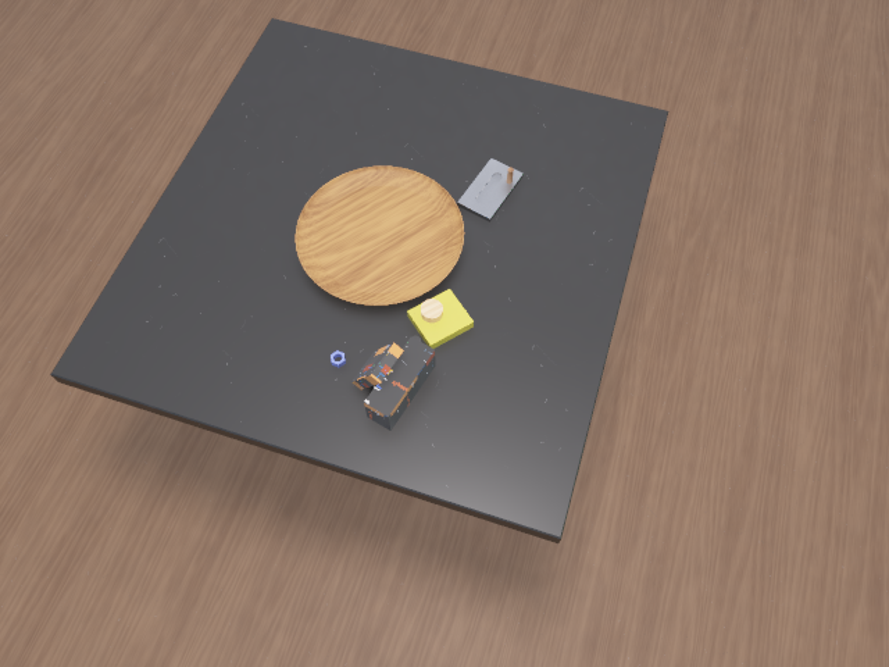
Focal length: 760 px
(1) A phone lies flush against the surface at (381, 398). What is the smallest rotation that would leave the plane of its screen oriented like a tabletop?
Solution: 0 degrees
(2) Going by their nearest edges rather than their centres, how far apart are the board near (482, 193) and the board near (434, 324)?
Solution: 0.145 meters
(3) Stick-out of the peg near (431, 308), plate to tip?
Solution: 0.013 meters
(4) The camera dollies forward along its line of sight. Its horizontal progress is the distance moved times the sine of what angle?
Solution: 28 degrees
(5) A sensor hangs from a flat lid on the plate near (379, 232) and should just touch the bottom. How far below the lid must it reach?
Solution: 0.014 meters
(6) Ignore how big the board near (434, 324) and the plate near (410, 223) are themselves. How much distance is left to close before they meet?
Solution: 0.011 meters
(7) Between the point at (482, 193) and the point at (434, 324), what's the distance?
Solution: 0.254 meters
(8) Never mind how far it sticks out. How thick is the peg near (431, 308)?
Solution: 0.032 meters
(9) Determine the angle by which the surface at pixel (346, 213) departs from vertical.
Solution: 90 degrees
